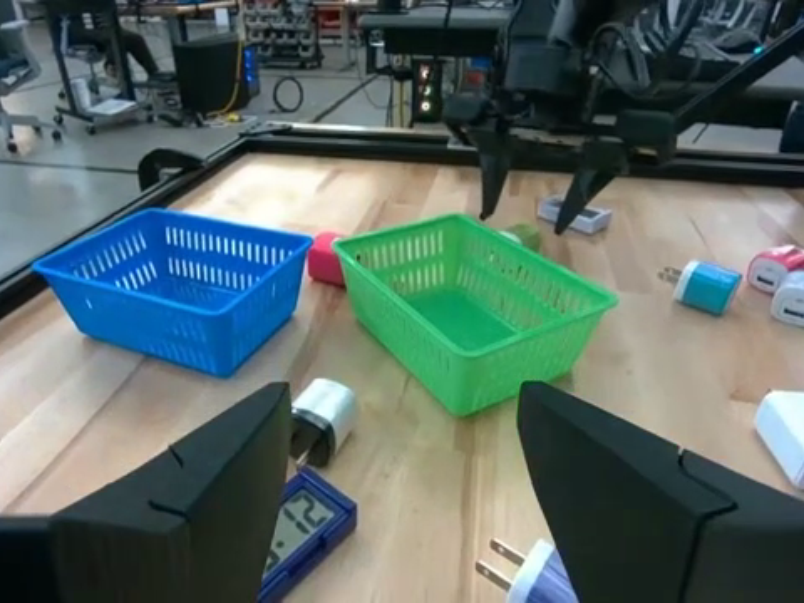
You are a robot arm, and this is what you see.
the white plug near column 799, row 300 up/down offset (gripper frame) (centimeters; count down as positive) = 6.8
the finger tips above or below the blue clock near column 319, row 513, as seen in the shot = above
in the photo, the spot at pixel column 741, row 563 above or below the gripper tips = below
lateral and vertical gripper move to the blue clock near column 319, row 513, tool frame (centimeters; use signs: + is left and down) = 2.8, 10.9
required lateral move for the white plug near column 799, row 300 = right
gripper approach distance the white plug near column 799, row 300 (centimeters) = 25.6
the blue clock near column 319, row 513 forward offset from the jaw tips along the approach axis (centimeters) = 9.3
